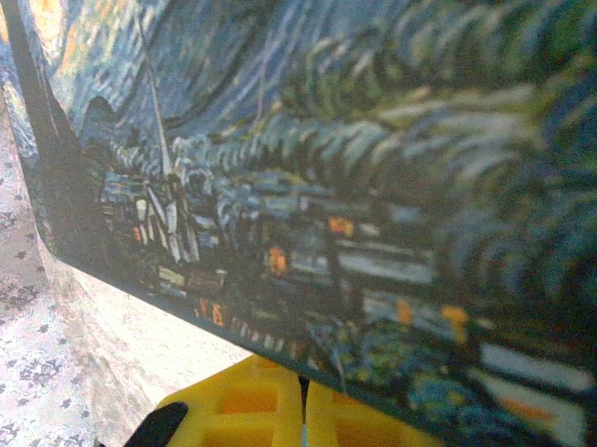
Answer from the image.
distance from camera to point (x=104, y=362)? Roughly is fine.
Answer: 39 cm
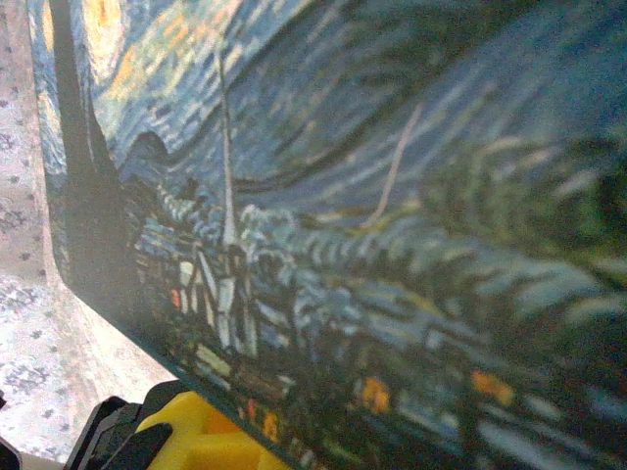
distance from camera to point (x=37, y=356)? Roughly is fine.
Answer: 54 cm
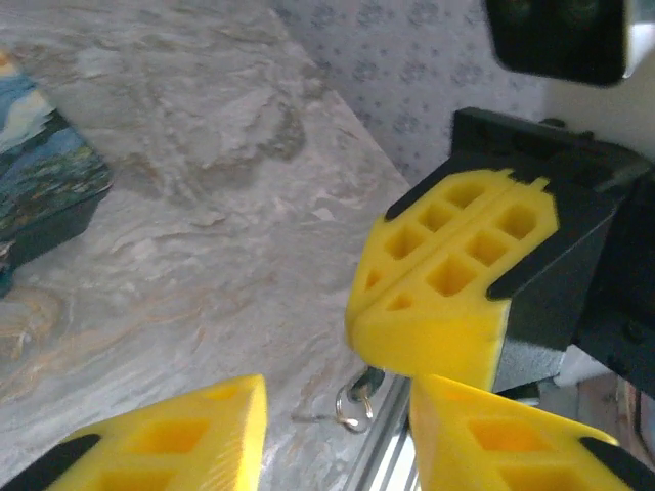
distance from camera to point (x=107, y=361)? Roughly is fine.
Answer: 30 cm
